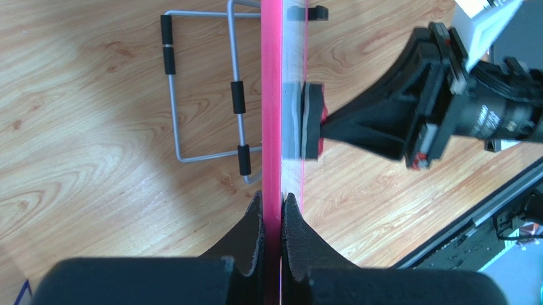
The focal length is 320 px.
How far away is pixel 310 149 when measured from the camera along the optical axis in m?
0.295

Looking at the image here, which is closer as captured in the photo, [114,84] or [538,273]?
[114,84]

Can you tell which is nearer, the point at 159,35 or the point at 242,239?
the point at 242,239

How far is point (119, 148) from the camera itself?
32.5cm

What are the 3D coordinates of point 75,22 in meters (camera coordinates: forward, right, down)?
(0.286, -0.177, -0.118)

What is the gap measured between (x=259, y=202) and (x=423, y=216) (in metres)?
0.491

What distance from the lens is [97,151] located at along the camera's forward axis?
0.317 metres

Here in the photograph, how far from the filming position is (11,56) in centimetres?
27.4

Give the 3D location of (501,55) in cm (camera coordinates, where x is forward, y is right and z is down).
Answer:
(50.2, 37.2, -15.7)

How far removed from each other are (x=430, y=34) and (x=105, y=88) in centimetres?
29.1

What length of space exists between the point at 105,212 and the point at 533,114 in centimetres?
39.2

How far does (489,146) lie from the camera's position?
54.7 centimetres

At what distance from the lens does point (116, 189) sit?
333mm

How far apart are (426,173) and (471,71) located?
322mm

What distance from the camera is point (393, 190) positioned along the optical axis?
489mm

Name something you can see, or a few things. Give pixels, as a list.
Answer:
- wire stand (209, 106)

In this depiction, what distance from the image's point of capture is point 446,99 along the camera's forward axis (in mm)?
221

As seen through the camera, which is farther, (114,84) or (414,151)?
(114,84)
